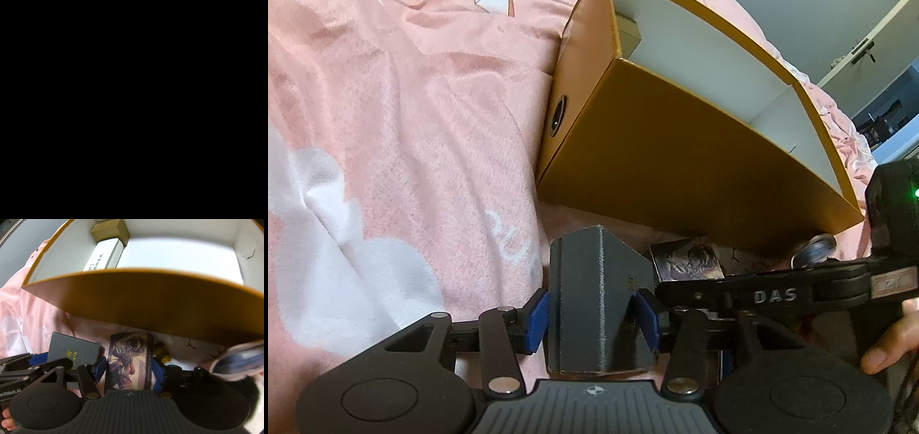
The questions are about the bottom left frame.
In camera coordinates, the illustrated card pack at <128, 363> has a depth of 0.129 meters.
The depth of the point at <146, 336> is 0.132 meters.
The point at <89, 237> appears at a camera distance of 0.188 meters.
